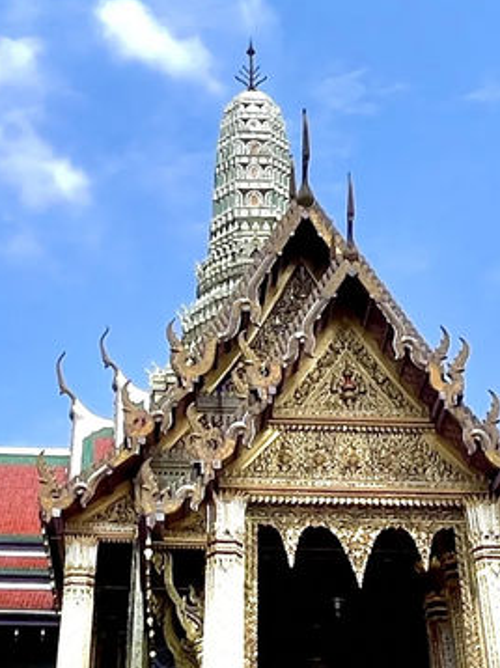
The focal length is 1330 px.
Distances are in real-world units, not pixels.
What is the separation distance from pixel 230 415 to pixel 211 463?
161 cm

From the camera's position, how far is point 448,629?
12860 mm

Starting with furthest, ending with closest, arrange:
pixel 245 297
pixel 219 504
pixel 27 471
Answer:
1. pixel 27 471
2. pixel 245 297
3. pixel 219 504

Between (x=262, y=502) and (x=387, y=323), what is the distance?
2.08 meters

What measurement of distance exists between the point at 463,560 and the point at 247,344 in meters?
3.19

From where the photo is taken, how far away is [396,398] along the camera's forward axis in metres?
12.2

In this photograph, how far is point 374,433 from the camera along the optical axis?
12092 millimetres

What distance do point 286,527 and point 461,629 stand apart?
1936 millimetres

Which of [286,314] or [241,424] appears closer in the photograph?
[241,424]

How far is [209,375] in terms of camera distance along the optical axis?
526 inches

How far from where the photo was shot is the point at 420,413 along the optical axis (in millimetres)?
12167

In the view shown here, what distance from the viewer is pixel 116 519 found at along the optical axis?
1245cm

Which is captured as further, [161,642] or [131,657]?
[161,642]

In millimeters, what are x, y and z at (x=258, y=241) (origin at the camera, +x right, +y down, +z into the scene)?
(166, -1766, 25549)

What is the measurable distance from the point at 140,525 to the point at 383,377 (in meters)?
2.60

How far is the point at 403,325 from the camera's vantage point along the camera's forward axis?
12300mm

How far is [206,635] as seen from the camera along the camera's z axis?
10.9 metres

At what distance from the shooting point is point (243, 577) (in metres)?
11.3

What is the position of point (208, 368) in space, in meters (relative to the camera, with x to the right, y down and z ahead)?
(-0.40, 0.34, 12.94)

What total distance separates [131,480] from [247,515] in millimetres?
1373

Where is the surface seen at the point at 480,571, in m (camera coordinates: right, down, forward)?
(1.99, 2.06, 11.47)

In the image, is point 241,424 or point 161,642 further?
point 161,642

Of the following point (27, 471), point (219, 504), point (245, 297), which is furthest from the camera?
point (27, 471)
